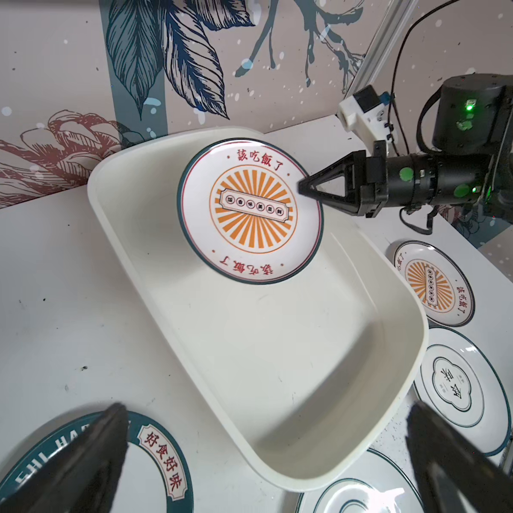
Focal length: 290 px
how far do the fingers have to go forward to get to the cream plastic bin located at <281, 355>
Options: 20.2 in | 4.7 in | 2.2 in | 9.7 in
9.7 in
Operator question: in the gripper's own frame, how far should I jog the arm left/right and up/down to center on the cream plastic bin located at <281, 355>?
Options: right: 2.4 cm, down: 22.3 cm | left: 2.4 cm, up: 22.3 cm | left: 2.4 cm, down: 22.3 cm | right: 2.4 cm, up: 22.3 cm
right: 2.4 cm, down: 22.3 cm
